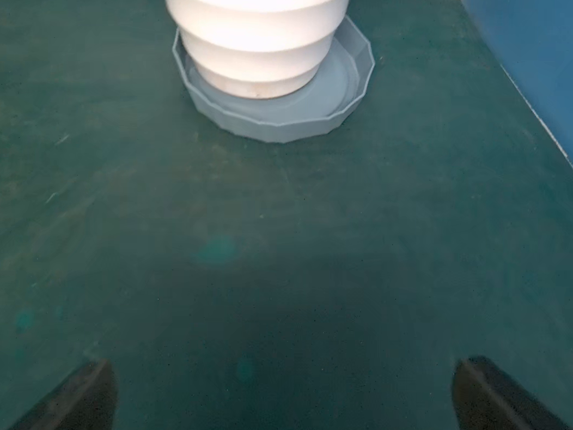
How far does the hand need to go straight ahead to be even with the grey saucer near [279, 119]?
16.7cm
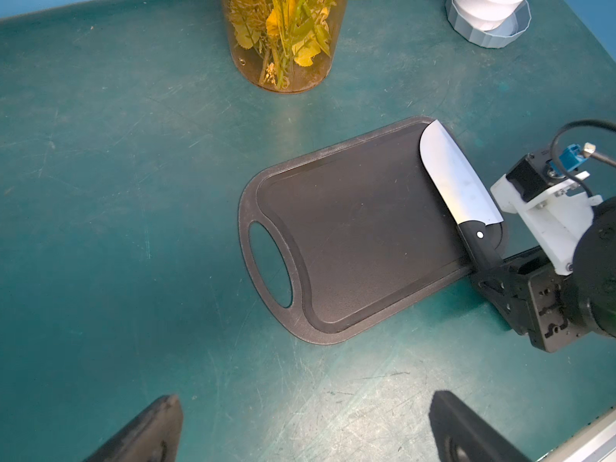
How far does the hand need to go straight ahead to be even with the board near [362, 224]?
21.7cm
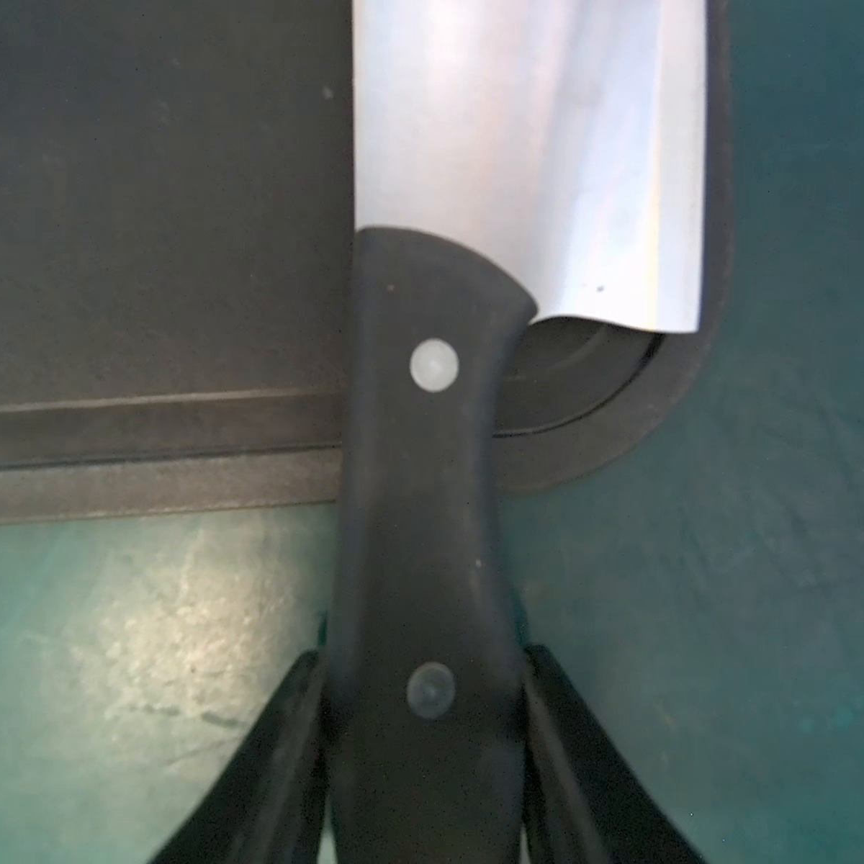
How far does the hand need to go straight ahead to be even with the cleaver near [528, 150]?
3.4cm
